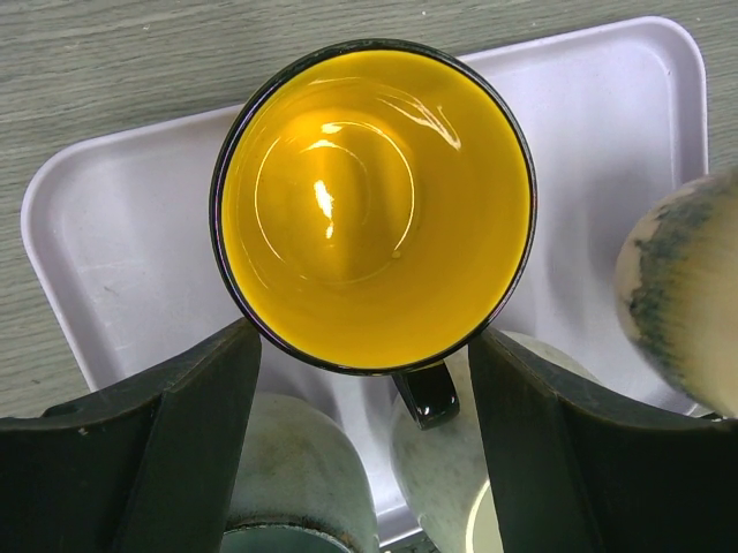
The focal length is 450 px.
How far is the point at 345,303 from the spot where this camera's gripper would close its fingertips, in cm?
2.5

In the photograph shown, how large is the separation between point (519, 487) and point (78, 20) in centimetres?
20.9

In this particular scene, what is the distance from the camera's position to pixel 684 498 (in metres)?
0.053

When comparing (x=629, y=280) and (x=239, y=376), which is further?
(x=629, y=280)

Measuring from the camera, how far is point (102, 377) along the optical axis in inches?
7.30

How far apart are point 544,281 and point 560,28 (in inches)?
4.76

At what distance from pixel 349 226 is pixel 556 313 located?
0.420 feet

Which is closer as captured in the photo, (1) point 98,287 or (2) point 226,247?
(2) point 226,247

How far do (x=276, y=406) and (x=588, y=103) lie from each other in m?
0.200

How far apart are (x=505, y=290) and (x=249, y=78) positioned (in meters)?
0.132

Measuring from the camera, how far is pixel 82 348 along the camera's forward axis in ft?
0.587

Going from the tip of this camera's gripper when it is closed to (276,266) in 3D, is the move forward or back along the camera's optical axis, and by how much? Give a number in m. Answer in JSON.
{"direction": "forward", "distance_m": 0.027}

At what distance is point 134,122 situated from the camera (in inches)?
6.90

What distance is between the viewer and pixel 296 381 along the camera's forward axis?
0.213 metres

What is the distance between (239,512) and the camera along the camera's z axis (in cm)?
12.7

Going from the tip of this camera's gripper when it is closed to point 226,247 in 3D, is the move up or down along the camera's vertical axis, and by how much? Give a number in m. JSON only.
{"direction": "up", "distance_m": 0.024}

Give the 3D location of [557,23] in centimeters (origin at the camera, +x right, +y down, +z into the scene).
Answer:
(8.7, -11.8, 20.7)

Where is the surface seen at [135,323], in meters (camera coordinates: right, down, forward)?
(-0.099, 0.019, 0.190)

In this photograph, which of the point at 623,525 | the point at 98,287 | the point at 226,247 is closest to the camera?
the point at 623,525

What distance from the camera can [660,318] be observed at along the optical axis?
16.5 cm

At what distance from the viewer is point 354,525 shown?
0.143m

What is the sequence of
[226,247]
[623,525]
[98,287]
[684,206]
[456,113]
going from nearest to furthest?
1. [623,525]
2. [226,247]
3. [456,113]
4. [684,206]
5. [98,287]

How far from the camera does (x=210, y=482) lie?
10.4cm

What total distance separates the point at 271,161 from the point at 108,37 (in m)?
0.077

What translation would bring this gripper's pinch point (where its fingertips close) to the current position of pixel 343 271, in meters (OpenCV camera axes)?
(-0.009, -0.020, 0.036)

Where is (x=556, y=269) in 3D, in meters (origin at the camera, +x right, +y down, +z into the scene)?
(0.097, -0.005, 0.233)
